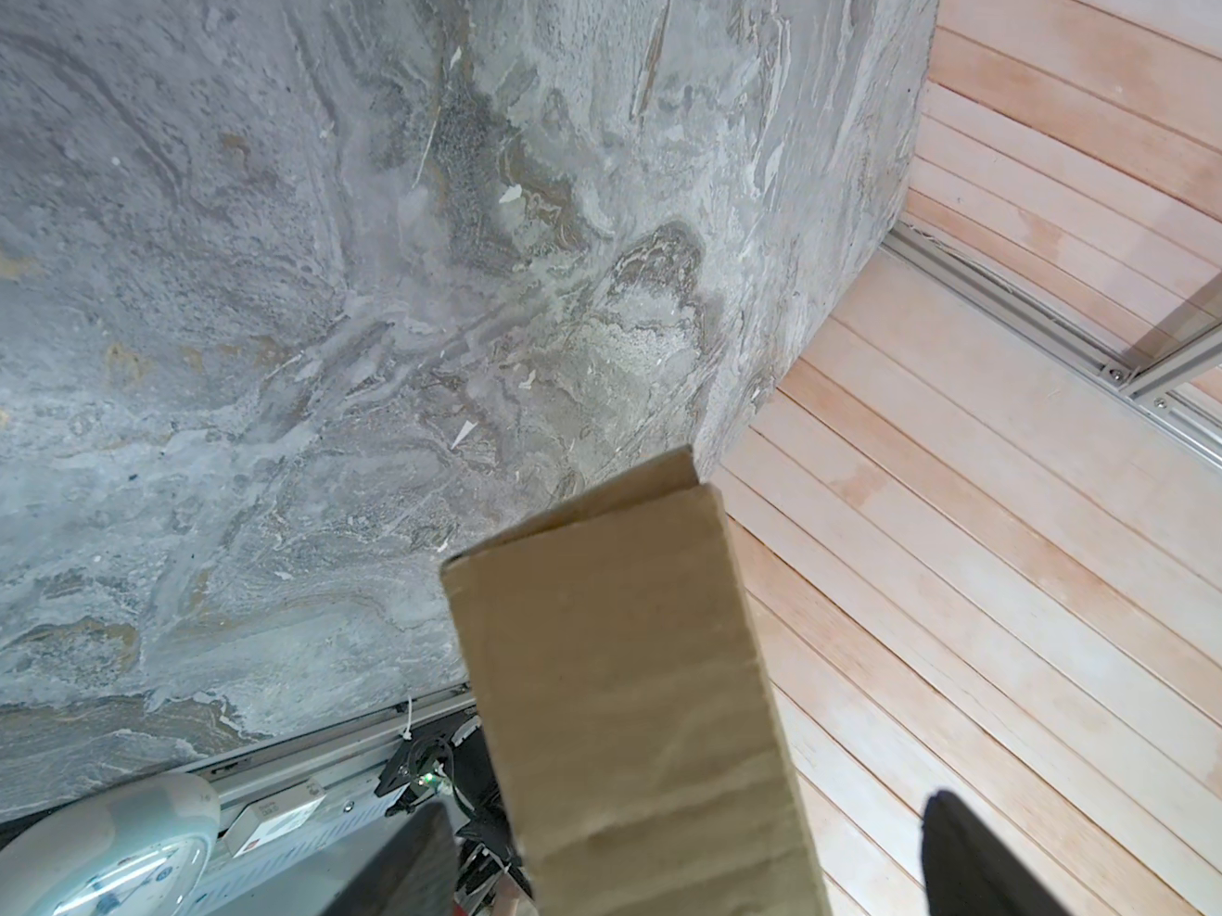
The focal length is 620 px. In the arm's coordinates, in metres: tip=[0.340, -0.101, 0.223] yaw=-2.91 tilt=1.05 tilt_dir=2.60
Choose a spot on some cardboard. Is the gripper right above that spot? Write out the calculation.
Cardboard: at (598, 602)
Spot straight below the gripper: (454, 615)
Error right in the image ~ 0.018 m
Error up in the image ~ -0.002 m
Image right, in the arm's axes = (cos(yaw), sin(yaw)) = (cos(-2.91), sin(-2.91)) = (-0.973, -0.230)
Image up, in the arm's axes = (-sin(yaw), cos(yaw)) = (0.230, -0.973)
Move = error right * image right + error up * image up = 0.018 * (-0.973, -0.230) + (-0.002) * (0.230, -0.973) = (-0.018, -0.002) m
New position = tip + move = (0.340, -0.101) + (-0.018, -0.002) = (0.322, -0.103) m
Length of the move = sqrt((-0.018)**2 + (-0.002)**2) = 0.018 m
Lined up (within 0.02 m)? 0.018 < 0.02, so yes
